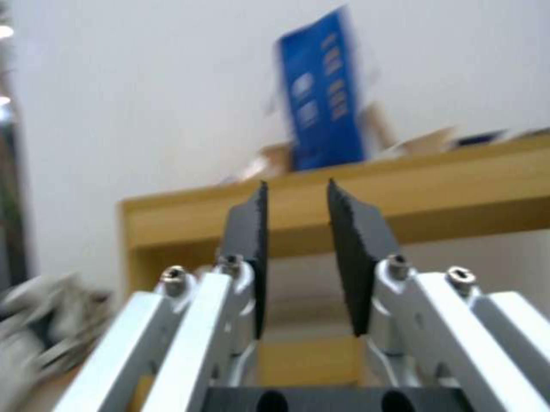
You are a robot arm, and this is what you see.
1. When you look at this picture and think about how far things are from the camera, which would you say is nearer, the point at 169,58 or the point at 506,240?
The point at 506,240.
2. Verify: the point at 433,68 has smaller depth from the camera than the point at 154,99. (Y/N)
Y.
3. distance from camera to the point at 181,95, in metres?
1.2 m.
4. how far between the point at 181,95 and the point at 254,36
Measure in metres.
0.4 m.
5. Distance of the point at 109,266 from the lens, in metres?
1.3 m.
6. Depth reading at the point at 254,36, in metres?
1.1 m.
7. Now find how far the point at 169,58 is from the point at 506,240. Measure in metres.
1.4 m.
